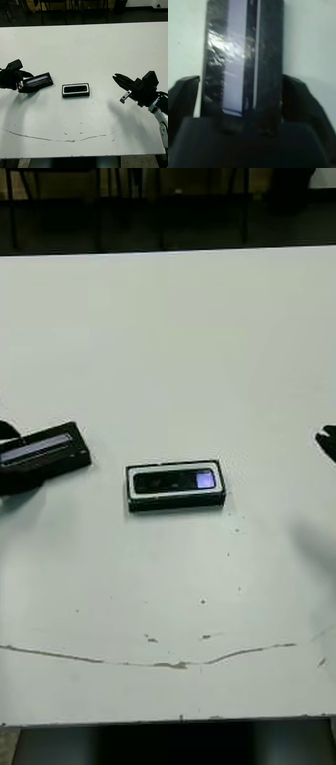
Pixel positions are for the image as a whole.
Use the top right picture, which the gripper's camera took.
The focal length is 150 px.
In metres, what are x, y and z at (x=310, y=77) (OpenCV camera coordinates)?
(0.044, -0.004, 0.117)

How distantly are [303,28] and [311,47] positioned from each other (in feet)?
0.053

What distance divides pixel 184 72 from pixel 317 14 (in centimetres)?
11.6

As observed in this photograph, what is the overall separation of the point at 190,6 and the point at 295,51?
0.096 m

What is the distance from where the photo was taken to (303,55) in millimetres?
119

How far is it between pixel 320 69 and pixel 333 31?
0.031 m

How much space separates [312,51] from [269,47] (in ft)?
0.145

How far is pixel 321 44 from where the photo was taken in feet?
0.393

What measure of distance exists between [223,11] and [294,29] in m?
0.058

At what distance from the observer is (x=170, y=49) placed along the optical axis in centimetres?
12.1

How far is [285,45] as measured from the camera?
0.120 m

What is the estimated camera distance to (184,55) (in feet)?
0.393

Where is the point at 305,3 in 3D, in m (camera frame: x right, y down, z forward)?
(0.042, -0.063, 0.124)

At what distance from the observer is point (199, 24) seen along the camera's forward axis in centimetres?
12.3

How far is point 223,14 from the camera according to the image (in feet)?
0.317

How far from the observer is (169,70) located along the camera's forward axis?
0.118 meters

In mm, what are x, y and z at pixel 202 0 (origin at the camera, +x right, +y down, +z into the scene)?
(-42, -71, 126)

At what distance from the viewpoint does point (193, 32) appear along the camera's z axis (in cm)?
12.2
